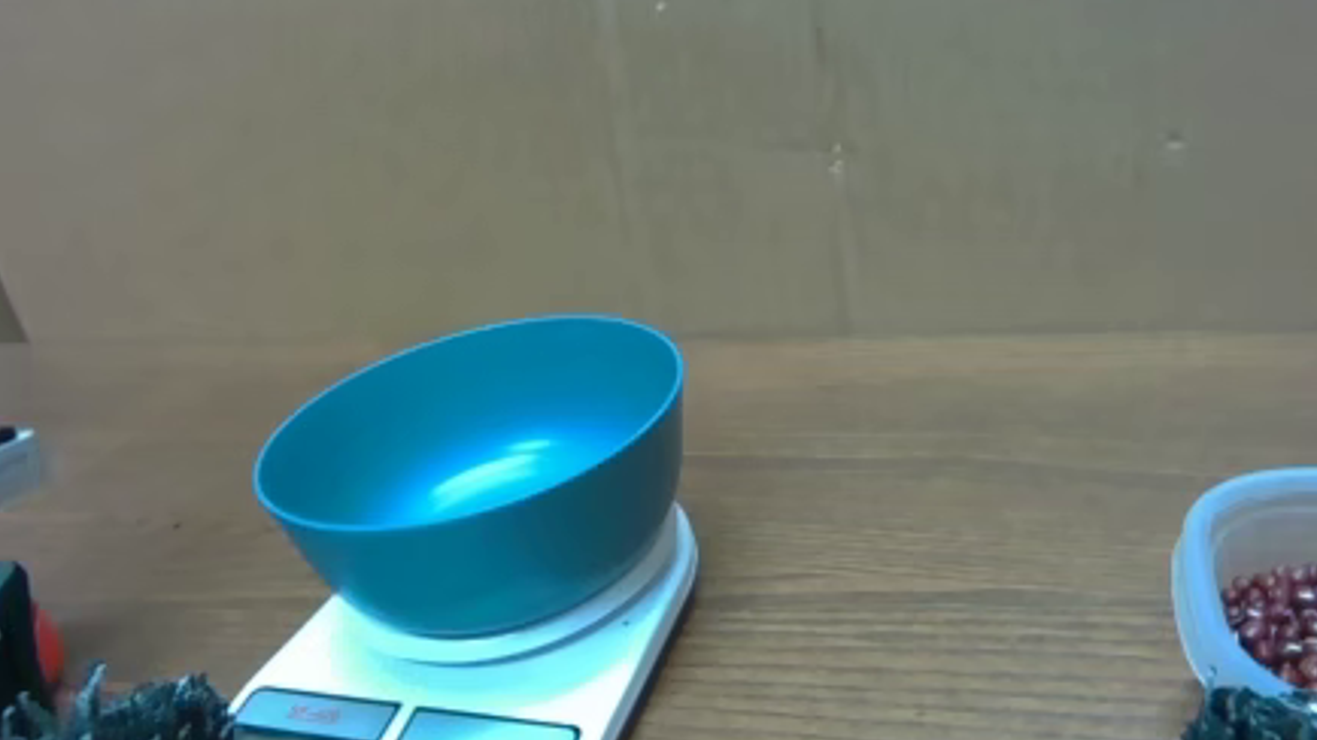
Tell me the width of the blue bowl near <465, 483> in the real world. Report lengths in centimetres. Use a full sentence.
The width across the blue bowl near <465, 483> works out to 13.8 centimetres.
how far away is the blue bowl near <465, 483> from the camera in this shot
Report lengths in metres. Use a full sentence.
The distance from the camera to the blue bowl near <465, 483> is 0.460 metres.
